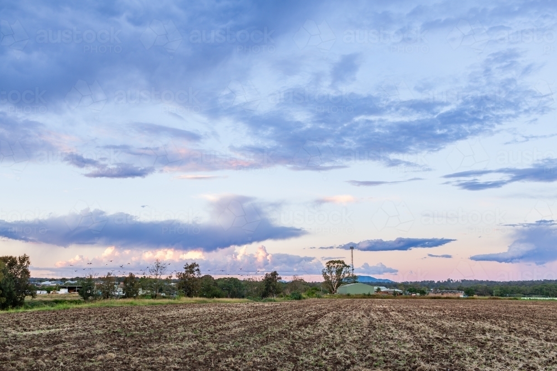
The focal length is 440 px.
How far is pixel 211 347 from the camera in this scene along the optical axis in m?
19.0

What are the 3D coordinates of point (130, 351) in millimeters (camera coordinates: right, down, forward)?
(-5953, 6679, 17719)

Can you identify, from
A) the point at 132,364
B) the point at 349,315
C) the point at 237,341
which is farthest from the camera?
the point at 349,315

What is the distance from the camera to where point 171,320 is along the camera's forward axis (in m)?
32.0

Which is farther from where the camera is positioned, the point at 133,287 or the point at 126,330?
the point at 133,287

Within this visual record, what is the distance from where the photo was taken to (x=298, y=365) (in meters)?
15.6

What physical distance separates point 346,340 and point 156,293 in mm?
62518

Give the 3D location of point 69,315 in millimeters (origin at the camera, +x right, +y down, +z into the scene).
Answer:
(-16082, 10049, 34062)

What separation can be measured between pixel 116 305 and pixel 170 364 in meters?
38.2

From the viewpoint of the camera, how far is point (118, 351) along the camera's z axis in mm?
17688

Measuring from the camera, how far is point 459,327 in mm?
30703

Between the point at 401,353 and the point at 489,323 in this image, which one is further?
the point at 489,323

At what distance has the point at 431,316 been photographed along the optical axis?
4209 cm

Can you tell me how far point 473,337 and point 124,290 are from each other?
214 ft

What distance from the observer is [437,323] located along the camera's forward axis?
1320 inches

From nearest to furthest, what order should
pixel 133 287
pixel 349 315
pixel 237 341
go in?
pixel 237 341, pixel 349 315, pixel 133 287

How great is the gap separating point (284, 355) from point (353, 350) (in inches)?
125

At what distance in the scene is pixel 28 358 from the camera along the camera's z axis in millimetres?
15734

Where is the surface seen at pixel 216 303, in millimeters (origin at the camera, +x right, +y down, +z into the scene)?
(-8655, 16683, 62125)

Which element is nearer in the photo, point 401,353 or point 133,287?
point 401,353

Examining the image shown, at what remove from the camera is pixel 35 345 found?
1883cm

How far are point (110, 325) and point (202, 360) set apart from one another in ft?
45.0

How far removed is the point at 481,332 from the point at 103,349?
22066 millimetres
